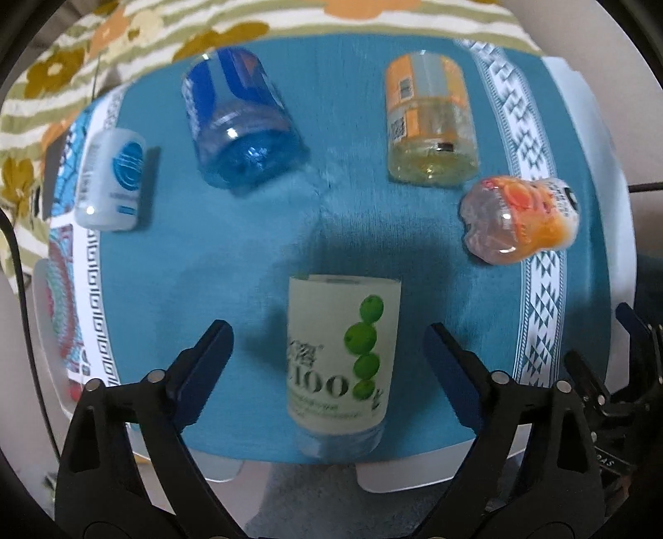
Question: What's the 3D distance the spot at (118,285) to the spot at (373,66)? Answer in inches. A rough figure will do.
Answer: 12 in

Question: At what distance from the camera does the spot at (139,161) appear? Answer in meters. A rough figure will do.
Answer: 0.15 m

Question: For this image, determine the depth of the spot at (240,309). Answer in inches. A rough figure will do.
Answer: 7 in

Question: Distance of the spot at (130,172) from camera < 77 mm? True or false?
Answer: false

